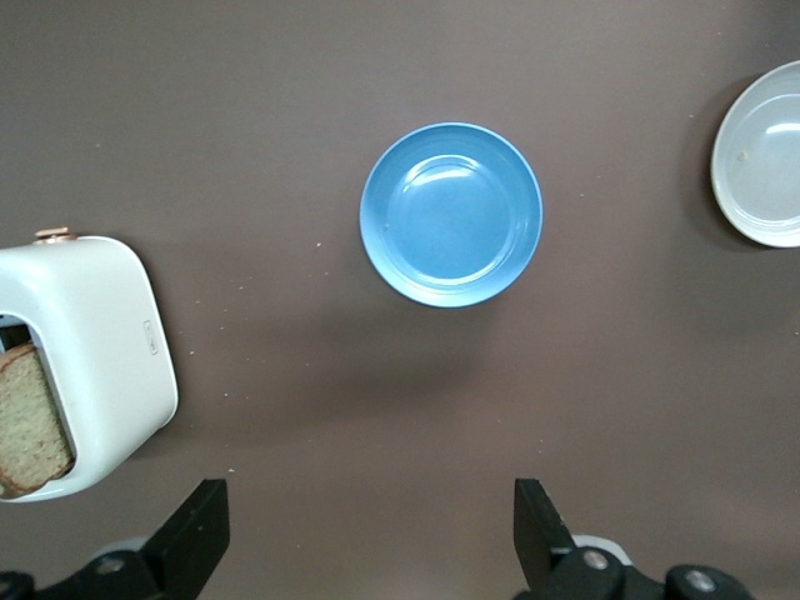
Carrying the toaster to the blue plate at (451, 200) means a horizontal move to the right in the frame.
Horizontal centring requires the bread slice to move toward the right.
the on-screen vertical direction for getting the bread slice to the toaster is up
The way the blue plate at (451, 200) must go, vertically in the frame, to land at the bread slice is down.
